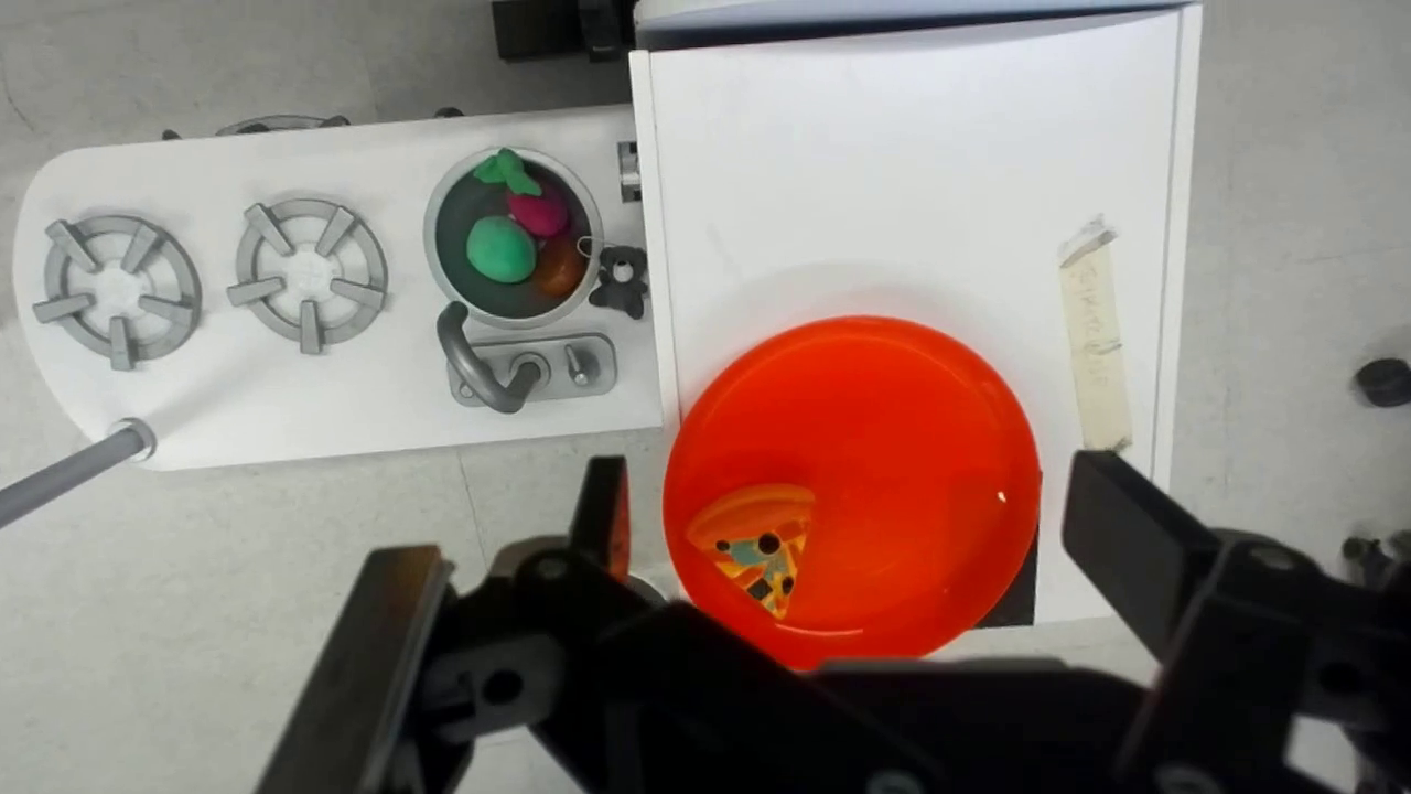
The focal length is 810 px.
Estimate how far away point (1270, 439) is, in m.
1.325
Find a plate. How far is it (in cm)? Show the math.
Location: (882, 441)
Opposite edges: (663, 511), (1039, 469)
Size in the image = √((1039 - 663)² + (511 - 469)²) = 378 px
True size ≈ 18.2 cm
Depth = focal length · true size / size in the image = 810 · 18.2 / 378 = 39.0 cm
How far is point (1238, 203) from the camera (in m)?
1.243
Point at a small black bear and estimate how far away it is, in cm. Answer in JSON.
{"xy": [620, 286], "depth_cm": 73.4}
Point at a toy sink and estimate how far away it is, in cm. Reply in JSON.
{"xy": [498, 298], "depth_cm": 76.7}
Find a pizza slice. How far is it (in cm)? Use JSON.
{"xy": [761, 546], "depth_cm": 40.1}
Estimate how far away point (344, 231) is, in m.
0.723
